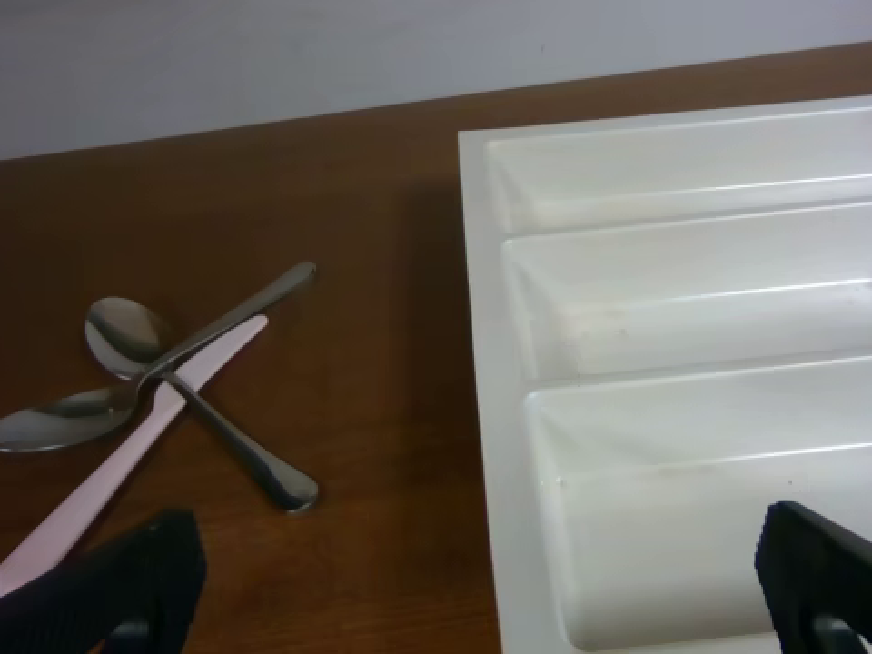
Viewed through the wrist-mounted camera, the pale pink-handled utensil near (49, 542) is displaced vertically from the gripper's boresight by 11.9 cm down.
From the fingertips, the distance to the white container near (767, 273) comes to 27.6 cm.
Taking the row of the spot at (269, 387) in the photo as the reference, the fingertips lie below it.
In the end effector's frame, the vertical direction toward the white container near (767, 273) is down.
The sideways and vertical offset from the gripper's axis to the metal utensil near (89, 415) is 19.3 cm left and 9.1 cm down.
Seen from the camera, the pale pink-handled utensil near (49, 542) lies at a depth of 24.9 cm.
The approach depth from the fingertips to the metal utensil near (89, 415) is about 16.7 cm.
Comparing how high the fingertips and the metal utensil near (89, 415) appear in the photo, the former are lower.
